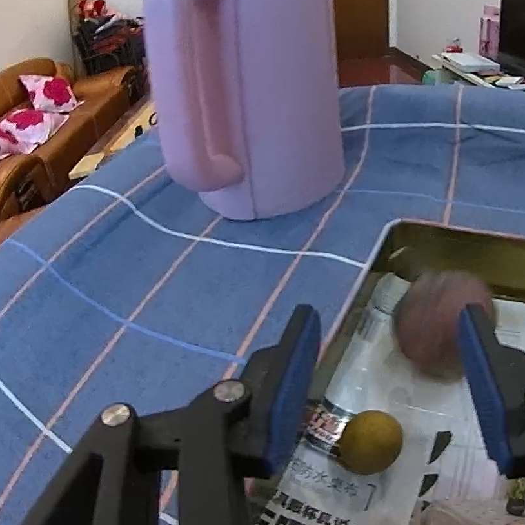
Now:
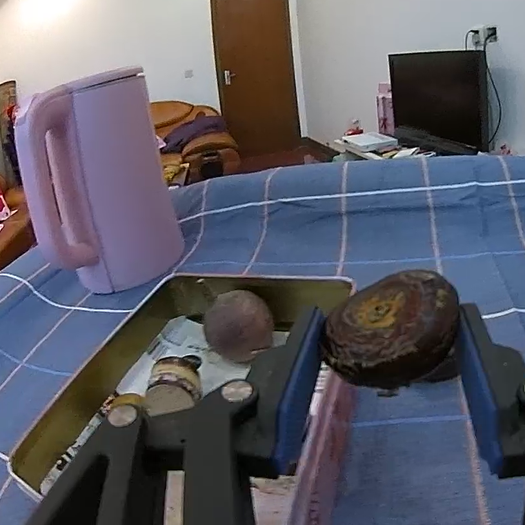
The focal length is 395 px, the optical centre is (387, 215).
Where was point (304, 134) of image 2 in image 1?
[392, 44]
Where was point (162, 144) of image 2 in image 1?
hidden
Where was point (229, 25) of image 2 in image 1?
out of view
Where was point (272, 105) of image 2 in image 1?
[362, 12]
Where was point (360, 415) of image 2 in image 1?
out of view
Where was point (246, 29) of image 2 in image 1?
out of view
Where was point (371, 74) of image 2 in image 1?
out of view
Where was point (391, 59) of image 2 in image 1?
out of view
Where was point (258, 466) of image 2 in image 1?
on the gripper
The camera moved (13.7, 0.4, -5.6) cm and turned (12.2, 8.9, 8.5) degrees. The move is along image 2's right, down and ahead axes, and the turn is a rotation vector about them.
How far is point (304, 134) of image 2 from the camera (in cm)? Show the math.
Same point in image 1: (392, 44)
Lens distortion: too large to triangulate
Estimated depth ≈ 444.7 cm
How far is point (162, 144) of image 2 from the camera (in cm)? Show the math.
Same point in image 1: hidden, so can't triangulate
Estimated depth ≈ 296.5 cm
